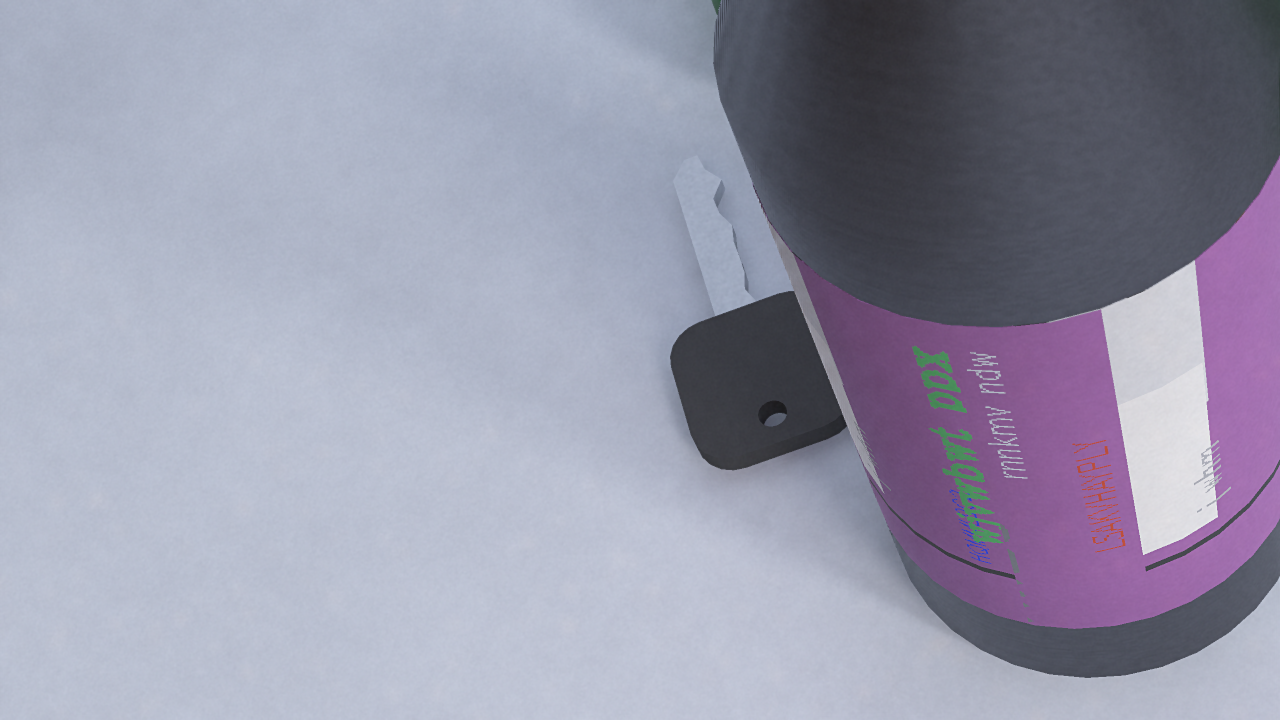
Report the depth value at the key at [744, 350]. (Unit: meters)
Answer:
0.285 metres
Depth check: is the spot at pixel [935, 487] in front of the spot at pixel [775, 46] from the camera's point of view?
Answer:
No
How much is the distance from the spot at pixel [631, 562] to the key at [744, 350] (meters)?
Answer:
0.033 metres
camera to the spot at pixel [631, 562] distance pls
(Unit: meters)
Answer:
0.277 metres
